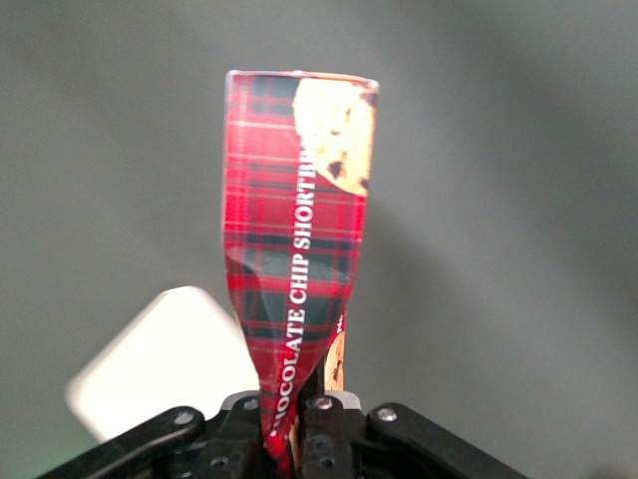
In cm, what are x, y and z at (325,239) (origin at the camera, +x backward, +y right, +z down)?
(-9.8, 0.1, -0.1)

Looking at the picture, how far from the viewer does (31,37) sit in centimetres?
39.0

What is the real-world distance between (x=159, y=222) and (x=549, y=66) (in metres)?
0.395

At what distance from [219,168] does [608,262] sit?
37.5 cm

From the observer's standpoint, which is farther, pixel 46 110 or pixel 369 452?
pixel 46 110

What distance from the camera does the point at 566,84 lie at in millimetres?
332

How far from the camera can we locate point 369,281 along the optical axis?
38.1 centimetres

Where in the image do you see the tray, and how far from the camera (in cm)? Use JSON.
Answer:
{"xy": [159, 353], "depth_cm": 42.5}

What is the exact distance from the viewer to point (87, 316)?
436mm

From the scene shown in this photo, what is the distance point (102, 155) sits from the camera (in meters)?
0.400

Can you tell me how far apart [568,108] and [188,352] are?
43.8cm

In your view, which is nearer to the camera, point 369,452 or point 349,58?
point 369,452

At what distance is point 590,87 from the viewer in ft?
1.080

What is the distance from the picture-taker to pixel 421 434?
3.91 inches

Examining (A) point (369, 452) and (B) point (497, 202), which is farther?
(B) point (497, 202)

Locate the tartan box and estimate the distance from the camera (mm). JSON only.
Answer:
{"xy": [294, 240], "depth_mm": 97}

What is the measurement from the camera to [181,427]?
0.104 meters

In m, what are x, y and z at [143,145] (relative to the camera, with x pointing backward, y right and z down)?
(-0.393, -0.183, -0.102)

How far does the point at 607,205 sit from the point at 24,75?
0.580 meters
